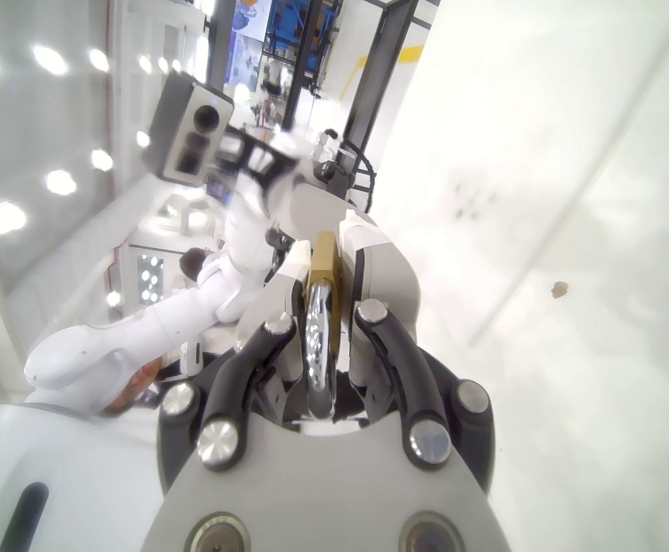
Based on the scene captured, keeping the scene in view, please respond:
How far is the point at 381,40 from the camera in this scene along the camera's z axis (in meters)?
1.097

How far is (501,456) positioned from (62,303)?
16.894 feet

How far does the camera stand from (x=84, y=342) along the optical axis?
0.426 metres

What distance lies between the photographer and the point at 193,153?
0.177m

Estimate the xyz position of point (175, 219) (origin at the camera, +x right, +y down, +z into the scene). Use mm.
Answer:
(-2738, -973, 4735)

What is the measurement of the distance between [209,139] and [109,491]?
0.372 meters

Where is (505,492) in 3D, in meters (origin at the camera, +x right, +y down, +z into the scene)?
(0.144, 0.183, 0.238)

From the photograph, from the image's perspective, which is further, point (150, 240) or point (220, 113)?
point (150, 240)

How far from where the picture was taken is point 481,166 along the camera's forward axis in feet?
0.974

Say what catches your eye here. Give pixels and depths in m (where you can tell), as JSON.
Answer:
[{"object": "brass lock", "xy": [322, 264]}, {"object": "shackle", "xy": [317, 335], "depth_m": 0.091}]

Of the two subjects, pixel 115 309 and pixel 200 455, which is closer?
pixel 200 455

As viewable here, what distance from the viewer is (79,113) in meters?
3.255

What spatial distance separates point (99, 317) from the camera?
4.422 metres

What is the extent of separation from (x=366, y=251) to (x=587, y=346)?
0.193 meters

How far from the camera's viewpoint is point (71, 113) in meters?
3.138

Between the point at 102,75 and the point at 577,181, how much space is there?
5296 millimetres

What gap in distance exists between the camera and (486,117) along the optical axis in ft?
0.973

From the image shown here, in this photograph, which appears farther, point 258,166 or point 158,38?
point 158,38
